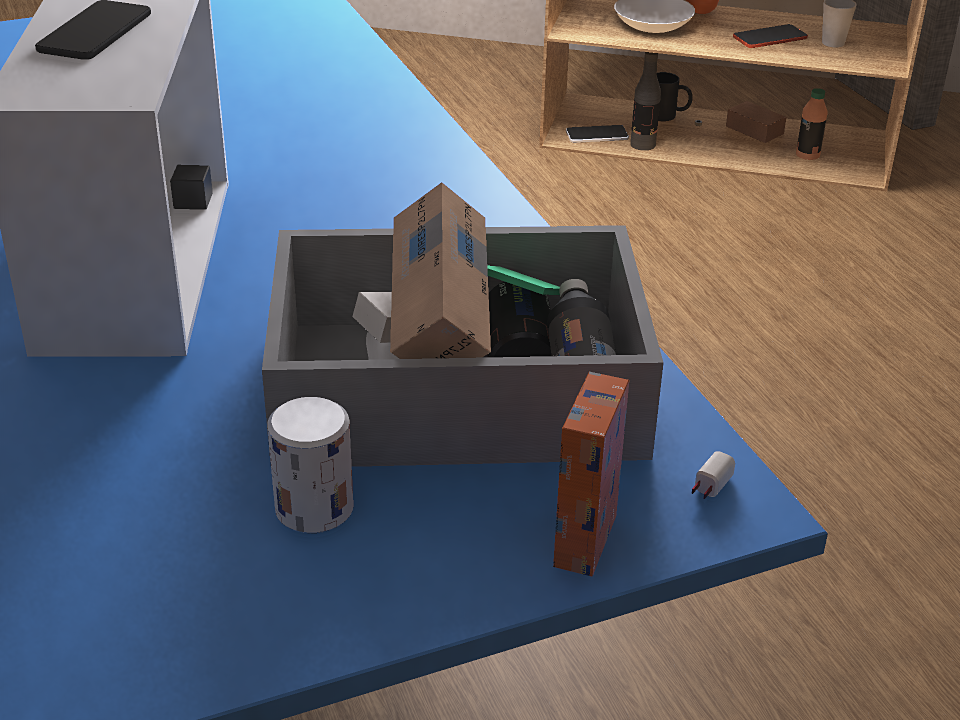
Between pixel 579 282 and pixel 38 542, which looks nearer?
pixel 38 542

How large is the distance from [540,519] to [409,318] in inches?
9.03

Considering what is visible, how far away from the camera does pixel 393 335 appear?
4.417ft

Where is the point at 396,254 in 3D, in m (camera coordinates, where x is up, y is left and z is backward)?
(0.108, 0.085, -1.424)

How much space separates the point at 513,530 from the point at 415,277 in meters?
0.267

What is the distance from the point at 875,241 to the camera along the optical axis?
9.686 feet

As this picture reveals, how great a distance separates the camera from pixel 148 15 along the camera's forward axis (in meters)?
1.552

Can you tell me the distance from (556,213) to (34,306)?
1.690 metres

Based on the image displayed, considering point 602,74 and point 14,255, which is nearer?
point 14,255

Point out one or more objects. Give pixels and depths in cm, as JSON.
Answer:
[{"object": "box", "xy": [440, 279], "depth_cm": 133.9}]

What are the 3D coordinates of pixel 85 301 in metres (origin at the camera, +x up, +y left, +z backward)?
(0.062, 0.420, -1.484)

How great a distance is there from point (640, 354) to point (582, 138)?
1.985m

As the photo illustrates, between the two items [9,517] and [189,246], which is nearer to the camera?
[9,517]

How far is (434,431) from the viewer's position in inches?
53.58

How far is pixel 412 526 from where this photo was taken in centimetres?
131.2

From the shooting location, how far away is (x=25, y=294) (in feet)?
4.847

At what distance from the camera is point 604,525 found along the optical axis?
1.267 m

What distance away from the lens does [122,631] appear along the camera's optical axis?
3.930 feet
